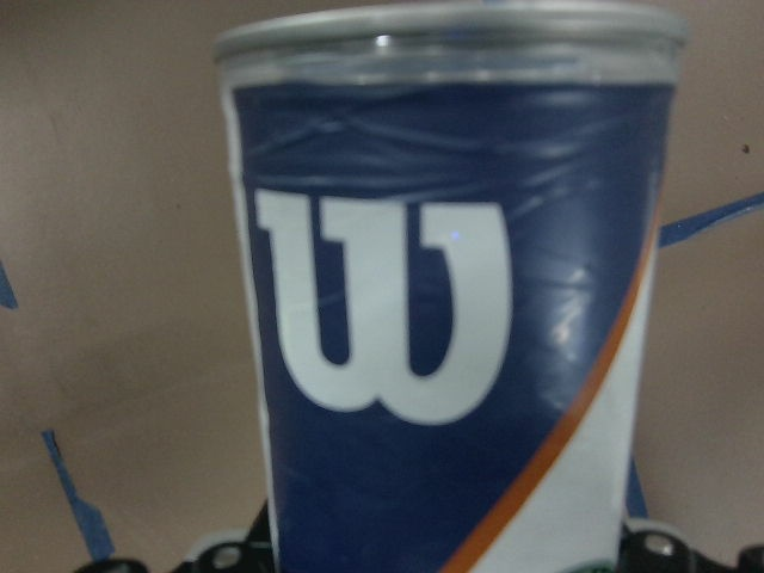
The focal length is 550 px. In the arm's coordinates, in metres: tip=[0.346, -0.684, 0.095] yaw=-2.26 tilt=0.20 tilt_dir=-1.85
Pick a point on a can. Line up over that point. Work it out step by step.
Can: pixel (447, 166)
Spot straight below the gripper: (426, 490)
Error right in the picture ≈ -0.007 m (as if seen from straight overhead; perspective puts the point's pixel right of the landing spot)
Error up in the picture ≈ 0.084 m
Picture right, in the arm's axes = (cos(yaw), sin(yaw)) = (cos(-2.26), sin(-2.26)) = (-0.636, -0.772)
Picture up, in the arm's axes = (-sin(yaw), cos(yaw)) = (0.772, -0.636)
Move = error right × picture right + error up × picture up = -0.007 × (-0.636, -0.772) + 0.084 × (0.772, -0.636) = (0.069, -0.048) m
Goal = tip + move = (0.346, -0.684) + (0.069, -0.048) = (0.415, -0.732) m
Distance to move = √(0.069² + (-0.048)²) = 0.084 m
Lined up before moving (within 0.02 m)? 0.084 ≥ 0.02, so no
